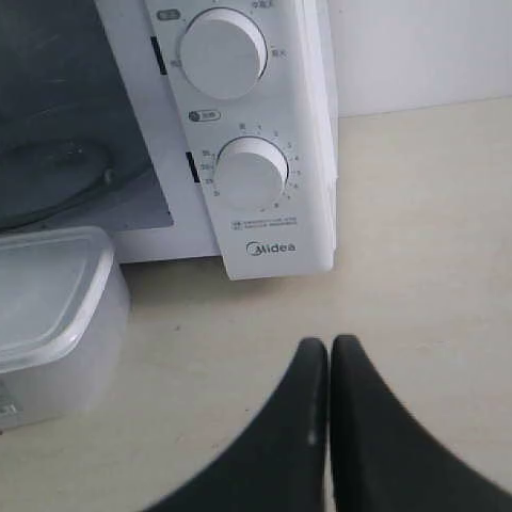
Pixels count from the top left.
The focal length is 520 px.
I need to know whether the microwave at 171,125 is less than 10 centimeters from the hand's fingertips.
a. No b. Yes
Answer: a.
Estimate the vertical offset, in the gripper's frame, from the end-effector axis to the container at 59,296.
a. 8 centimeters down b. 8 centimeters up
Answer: a.
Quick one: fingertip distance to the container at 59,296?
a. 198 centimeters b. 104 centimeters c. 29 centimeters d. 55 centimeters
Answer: c.
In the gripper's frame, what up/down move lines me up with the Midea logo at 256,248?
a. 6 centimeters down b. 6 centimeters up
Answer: a.
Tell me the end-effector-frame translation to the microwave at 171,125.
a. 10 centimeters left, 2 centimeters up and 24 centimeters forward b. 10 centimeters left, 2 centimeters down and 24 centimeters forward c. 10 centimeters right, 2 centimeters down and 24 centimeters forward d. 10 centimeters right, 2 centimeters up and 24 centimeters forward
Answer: a.
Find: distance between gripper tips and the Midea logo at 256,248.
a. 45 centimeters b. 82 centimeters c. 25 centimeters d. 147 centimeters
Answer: c.
